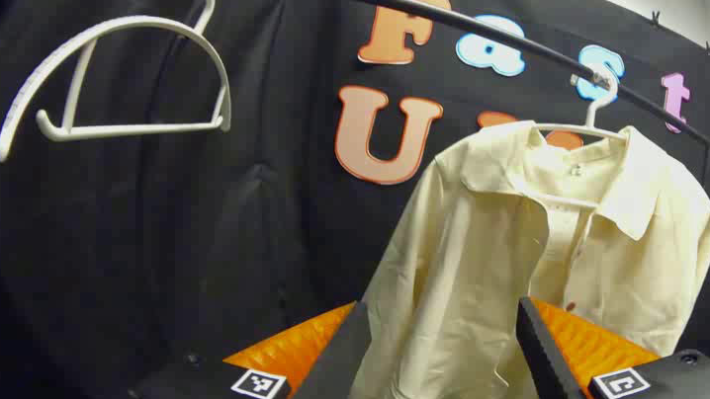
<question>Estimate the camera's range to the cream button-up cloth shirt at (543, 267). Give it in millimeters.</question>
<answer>311</answer>
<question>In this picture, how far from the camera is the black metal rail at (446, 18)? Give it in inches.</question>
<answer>9.6</answer>
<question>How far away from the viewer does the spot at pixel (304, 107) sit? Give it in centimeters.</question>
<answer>101.4</answer>
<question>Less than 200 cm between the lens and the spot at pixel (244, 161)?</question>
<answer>Yes</answer>
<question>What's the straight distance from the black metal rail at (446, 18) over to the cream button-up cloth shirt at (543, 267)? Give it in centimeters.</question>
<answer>32.7</answer>
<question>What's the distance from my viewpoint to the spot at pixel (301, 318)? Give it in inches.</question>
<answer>47.6</answer>
